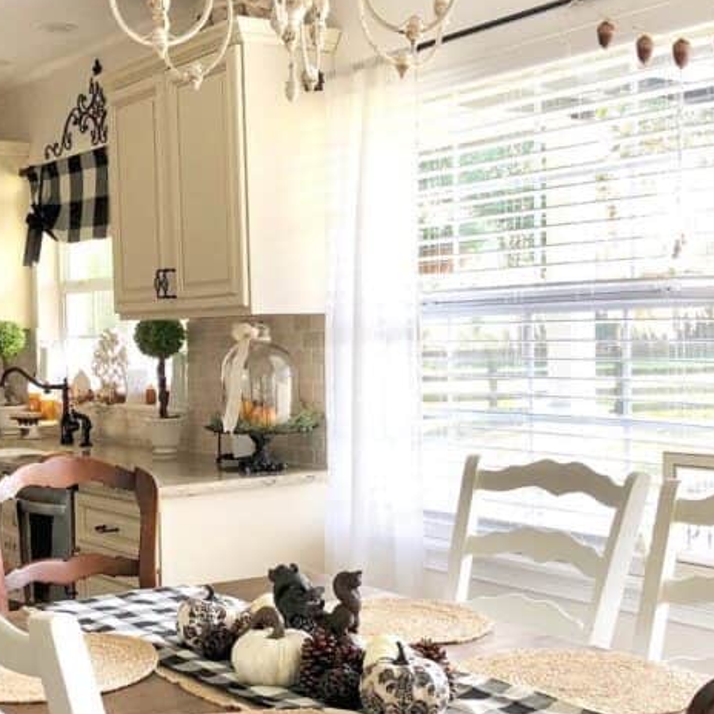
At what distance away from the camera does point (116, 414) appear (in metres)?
4.99

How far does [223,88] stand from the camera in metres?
3.67

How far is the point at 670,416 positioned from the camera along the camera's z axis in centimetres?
291

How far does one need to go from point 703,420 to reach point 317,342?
1449 mm

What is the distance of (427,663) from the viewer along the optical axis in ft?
5.44

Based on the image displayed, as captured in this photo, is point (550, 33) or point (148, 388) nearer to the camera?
point (550, 33)

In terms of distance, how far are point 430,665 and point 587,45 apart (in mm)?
1869

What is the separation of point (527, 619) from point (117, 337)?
2982 millimetres

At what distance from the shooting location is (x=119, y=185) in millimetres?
4235

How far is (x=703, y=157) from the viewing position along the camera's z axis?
2814 millimetres

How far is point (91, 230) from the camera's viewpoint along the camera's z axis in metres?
5.07

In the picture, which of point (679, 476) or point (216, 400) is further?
point (216, 400)

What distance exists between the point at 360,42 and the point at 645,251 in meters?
1.26

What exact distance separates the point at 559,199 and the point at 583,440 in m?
0.62

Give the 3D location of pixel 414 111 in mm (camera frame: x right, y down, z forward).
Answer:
(158, -681, 3467)

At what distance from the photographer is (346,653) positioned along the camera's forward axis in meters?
1.76

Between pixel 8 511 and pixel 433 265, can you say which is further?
pixel 8 511

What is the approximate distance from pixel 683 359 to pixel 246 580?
1120 millimetres

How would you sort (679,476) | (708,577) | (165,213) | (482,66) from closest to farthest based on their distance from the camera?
(708,577), (679,476), (482,66), (165,213)

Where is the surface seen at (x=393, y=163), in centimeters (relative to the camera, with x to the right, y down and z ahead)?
(10, -54, 351)

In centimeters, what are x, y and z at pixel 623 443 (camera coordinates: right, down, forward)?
(64, 21, 304)

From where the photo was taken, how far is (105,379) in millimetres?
5082

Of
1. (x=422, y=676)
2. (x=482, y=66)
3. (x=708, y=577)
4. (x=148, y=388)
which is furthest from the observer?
(x=148, y=388)
